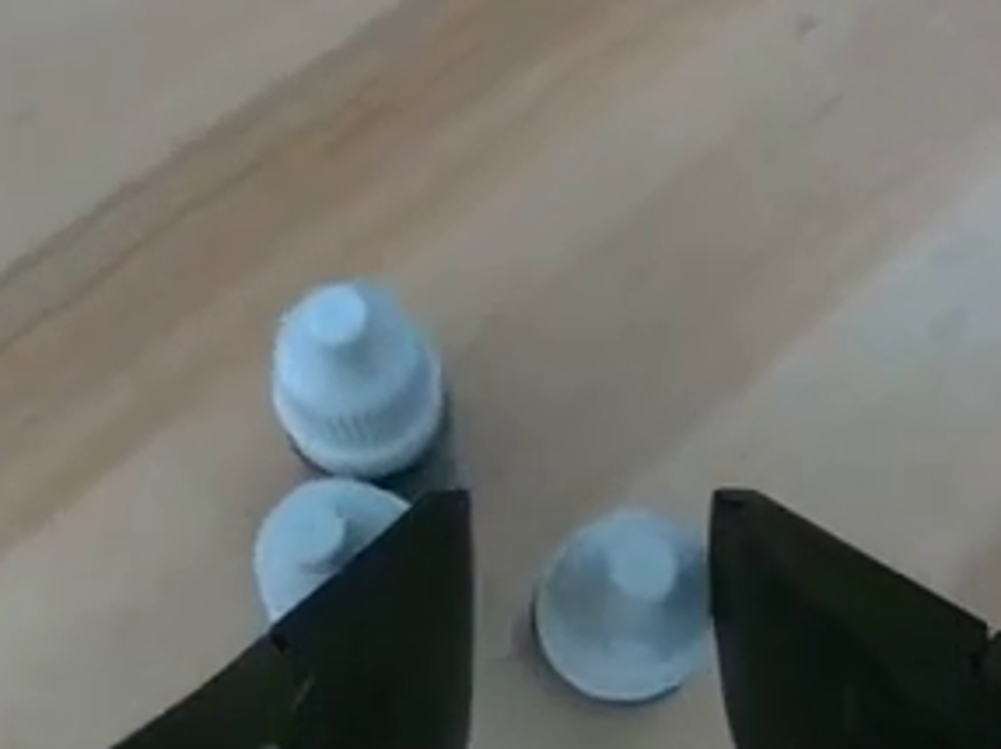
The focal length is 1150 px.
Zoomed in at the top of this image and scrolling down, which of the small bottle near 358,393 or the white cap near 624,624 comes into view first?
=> The small bottle.
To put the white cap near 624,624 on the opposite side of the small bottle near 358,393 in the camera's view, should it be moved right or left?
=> Left.
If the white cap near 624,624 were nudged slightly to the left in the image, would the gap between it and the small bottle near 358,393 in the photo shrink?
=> Yes.
